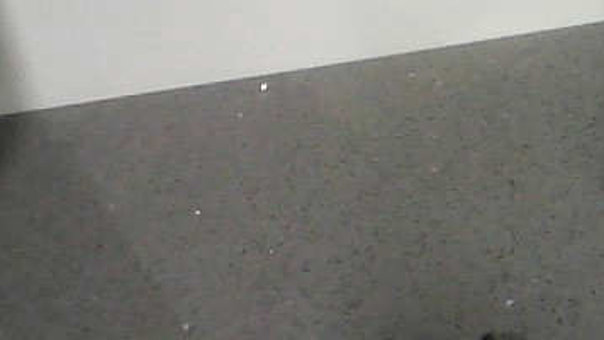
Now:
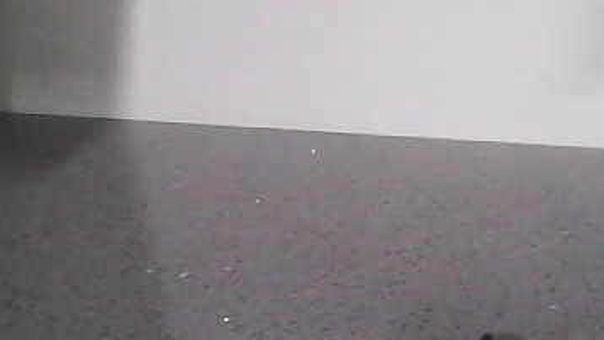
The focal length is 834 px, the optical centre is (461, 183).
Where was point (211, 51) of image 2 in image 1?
[105, 15]
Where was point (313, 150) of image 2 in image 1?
[241, 108]
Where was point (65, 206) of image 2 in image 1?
[7, 257]
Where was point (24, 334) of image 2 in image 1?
out of view
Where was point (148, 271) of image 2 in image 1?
out of view
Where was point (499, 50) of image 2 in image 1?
out of view
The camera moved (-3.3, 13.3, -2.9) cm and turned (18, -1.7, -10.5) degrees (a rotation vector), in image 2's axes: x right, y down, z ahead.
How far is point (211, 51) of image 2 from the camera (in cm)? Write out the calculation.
Same point in image 1: (105, 15)
Lens distortion: small
With the camera's turn undone = (105, 15) rotated by (-18, 1.7, 10.5) degrees = (154, 221)
Disparity in y = 221 - 51 = 170 px
Pixels from centre = 221 - 183 = 38 px
Depth = (focal length × move down - pixels from centre × move ahead) / disparity = (834 × 13.3 - 38 × (-2.9)) / 170 = (11092.2 - (-110.2)) / 170 = 11202.4 / 170 = 65.9 cm
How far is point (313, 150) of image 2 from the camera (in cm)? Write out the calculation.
Same point in image 1: (241, 108)
Lens distortion: small
With the camera's turn undone = (241, 108) rotated by (-18, 1.7, 10.5) degrees = (258, 334)
Disparity in y = 334 - 150 = 184 px
Pixels from centre = 334 - 183 = 151 px
Depth = (focal length × move down - pixels from centre × move ahead) / disparity = (834 × 13.3 - 151 × (-2.9)) / 184 = (11092.2 - (-437.9)) / 184 = 11530.1 / 184 = 62.7 cm
